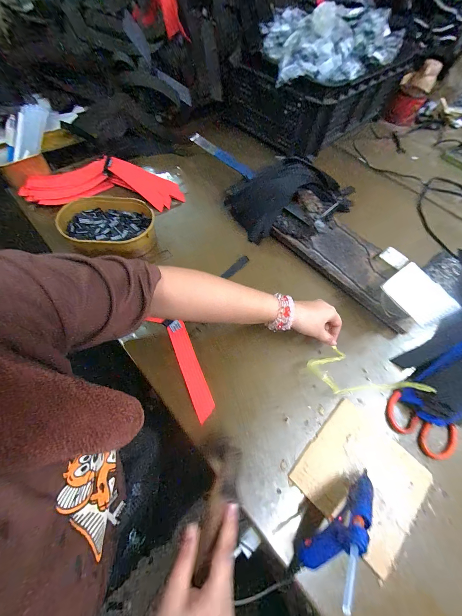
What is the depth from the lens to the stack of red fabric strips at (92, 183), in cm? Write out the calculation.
Opposite edges: (18, 190), (185, 199)
True size across the view ≈ 42.0 cm
Apparent size = √((185 - 18)² + (199 - 190)²) = 167 px
Focal length ≈ 250 px
Depth = focal length × true size / apparent size = 250 × 42.0 / 167 = 62.9 cm
